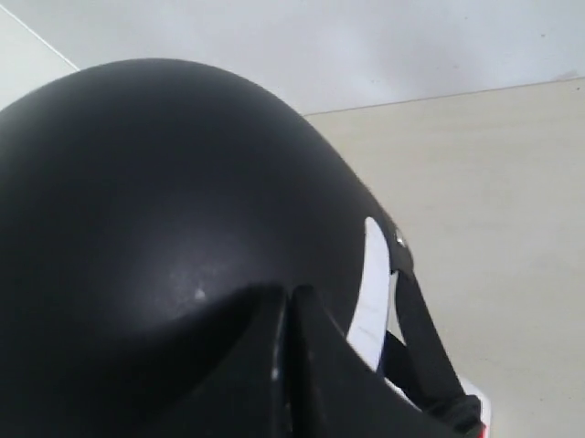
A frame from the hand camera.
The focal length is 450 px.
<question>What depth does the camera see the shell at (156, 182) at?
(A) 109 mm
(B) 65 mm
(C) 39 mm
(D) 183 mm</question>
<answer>A</answer>
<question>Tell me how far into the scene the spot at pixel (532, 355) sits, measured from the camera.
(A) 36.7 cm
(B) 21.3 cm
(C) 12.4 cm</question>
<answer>A</answer>
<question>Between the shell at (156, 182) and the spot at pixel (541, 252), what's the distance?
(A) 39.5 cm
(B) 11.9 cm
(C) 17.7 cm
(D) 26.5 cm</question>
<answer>A</answer>
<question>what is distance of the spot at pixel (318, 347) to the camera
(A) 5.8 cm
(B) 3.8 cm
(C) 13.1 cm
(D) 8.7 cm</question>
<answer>D</answer>
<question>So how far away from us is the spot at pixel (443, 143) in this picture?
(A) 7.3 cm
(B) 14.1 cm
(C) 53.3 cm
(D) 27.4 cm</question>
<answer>C</answer>
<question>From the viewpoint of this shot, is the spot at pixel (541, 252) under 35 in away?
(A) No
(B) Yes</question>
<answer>B</answer>
